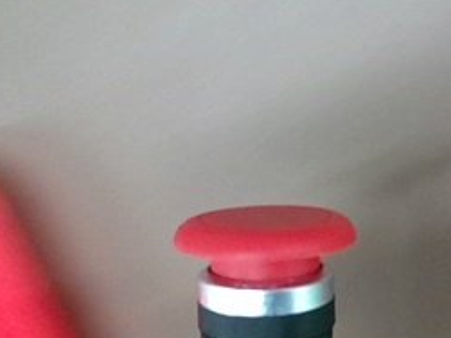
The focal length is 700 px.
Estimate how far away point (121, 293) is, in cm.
28.5
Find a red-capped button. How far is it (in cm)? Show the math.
Position in the image: (256, 247)
Endpoints: (176, 246), (345, 246)
Span in the image = 345 - 176 = 169 px
Real span ≈ 3.3 cm
Depth = focal length * real span / span in the image = 700 * 3.3 / 169 = 13.7 cm
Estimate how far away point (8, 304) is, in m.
0.262
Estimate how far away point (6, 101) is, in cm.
27.8
